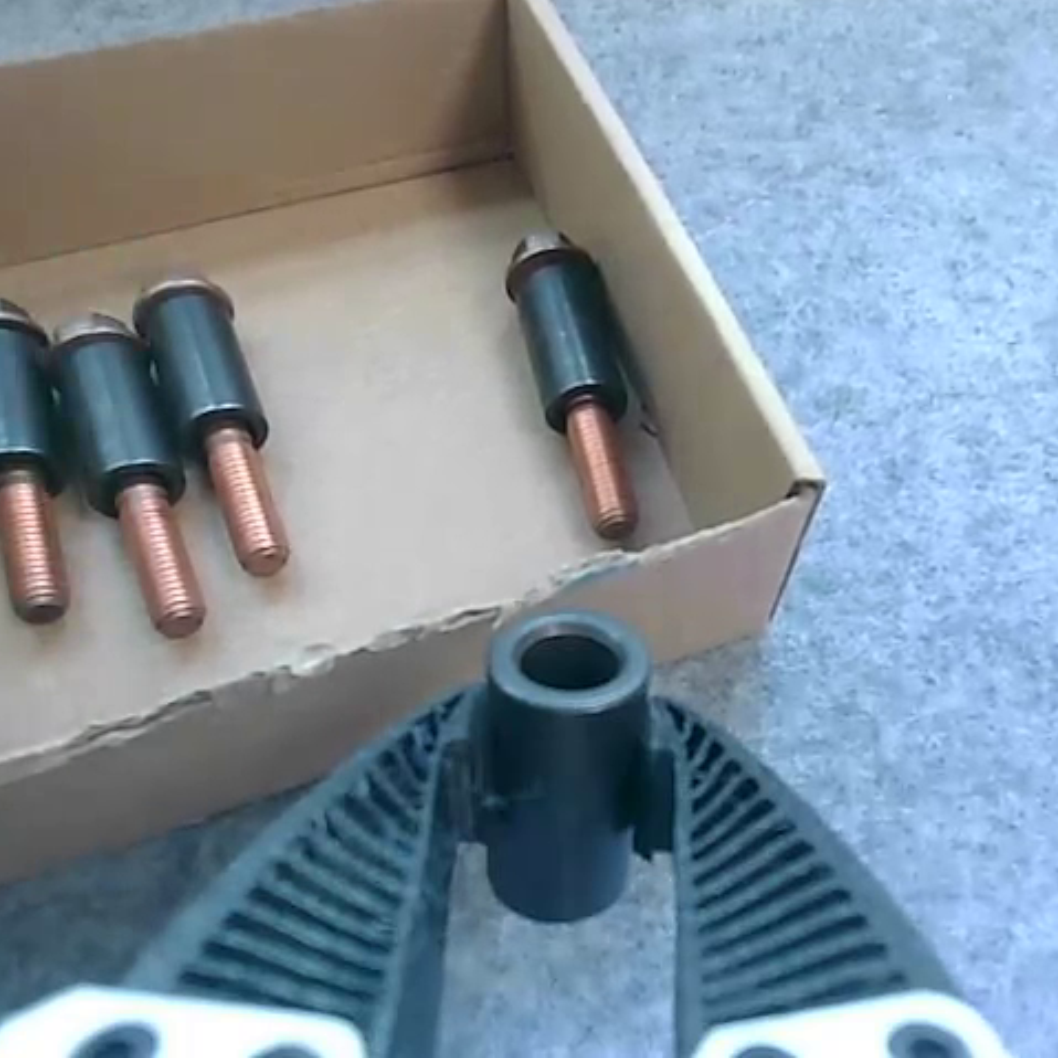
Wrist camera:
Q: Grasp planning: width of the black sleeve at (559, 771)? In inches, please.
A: 0.8 inches.
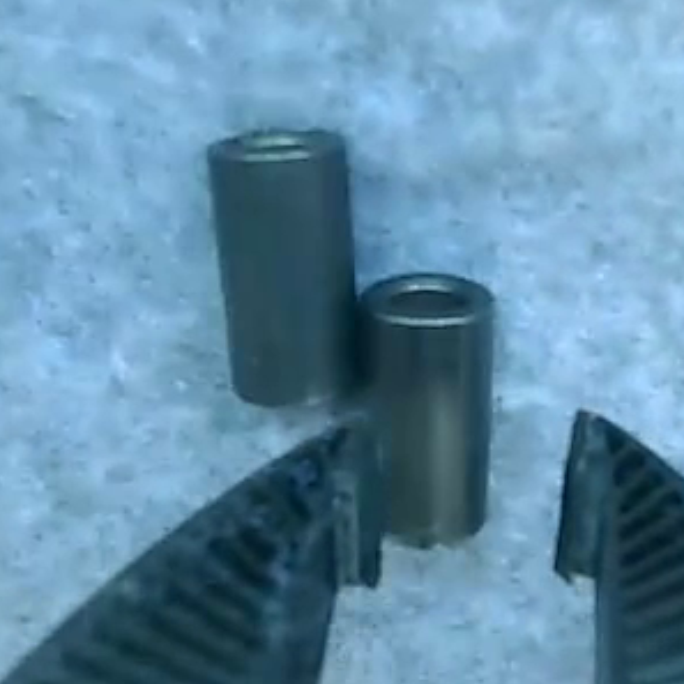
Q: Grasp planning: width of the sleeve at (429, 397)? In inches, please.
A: 0.6 inches.
